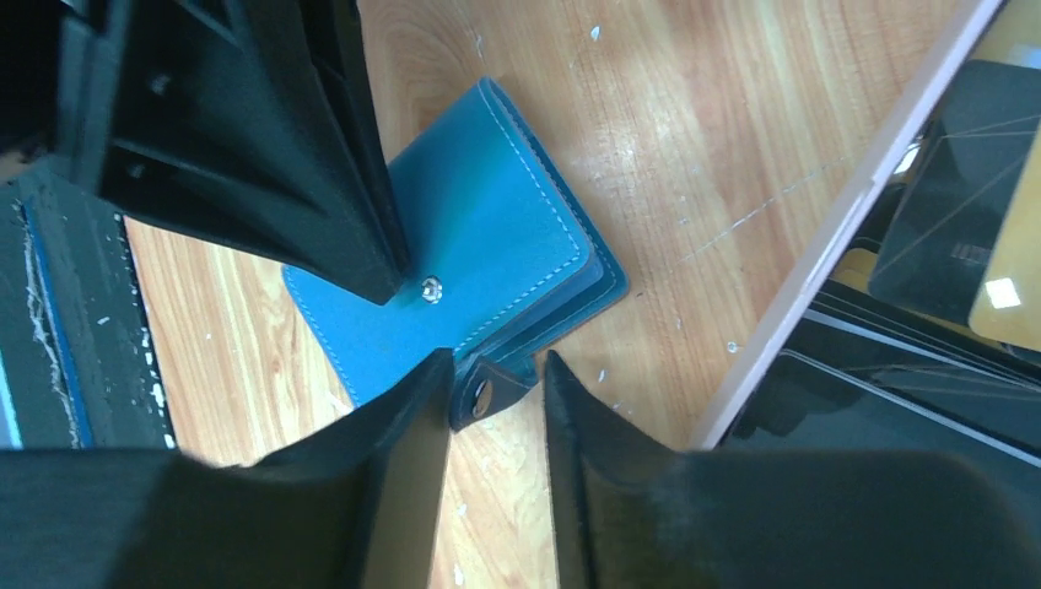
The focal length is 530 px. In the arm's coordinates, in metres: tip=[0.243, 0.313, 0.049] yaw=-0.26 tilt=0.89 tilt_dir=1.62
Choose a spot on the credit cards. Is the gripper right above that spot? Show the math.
Credit cards: pixel (970, 184)
Going straight down, the gripper lands at: (494, 361)
Offset right in the picture ≈ 0.109 m
Offset up in the picture ≈ 0.043 m
Picture right, in the arm's axes = (cos(yaw), sin(yaw)) = (cos(-0.26), sin(-0.26)) = (0.966, -0.257)
Picture up, in the arm's axes = (-sin(yaw), cos(yaw)) = (0.257, 0.966)
Move = offset right · picture right + offset up · picture up = 0.109 · (0.966, -0.257) + 0.043 · (0.257, 0.966) = (0.116, 0.014) m
Target = tip + move = (0.243, 0.313) + (0.116, 0.014) = (0.359, 0.327) m
Length of the move = √(0.116² + 0.014²) = 0.117 m
Lined up (within 0.02 m)? 0.117 ≥ 0.02, so no
